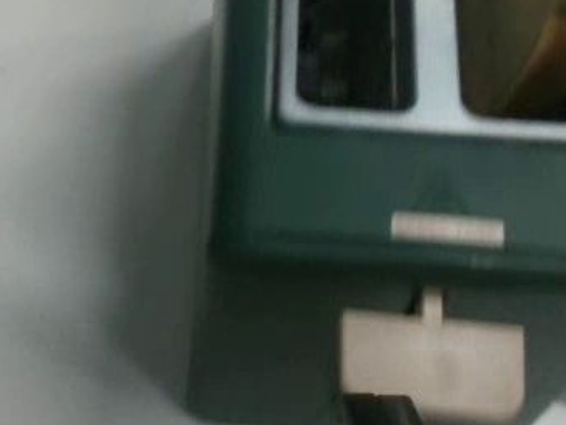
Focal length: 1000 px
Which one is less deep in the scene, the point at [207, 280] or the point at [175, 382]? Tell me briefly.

The nearer one is the point at [207, 280].

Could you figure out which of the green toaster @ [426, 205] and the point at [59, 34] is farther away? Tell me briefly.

The point at [59, 34], it's more distant.

